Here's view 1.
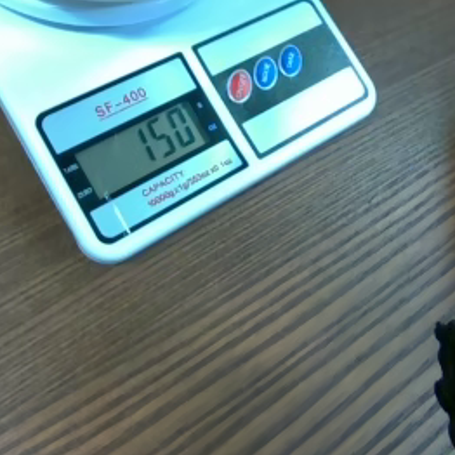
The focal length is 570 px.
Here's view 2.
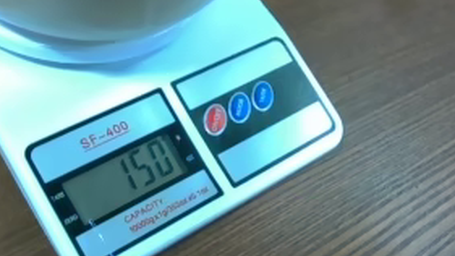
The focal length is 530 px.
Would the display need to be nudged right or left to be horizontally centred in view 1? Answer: right
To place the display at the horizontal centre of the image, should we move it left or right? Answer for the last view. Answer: right
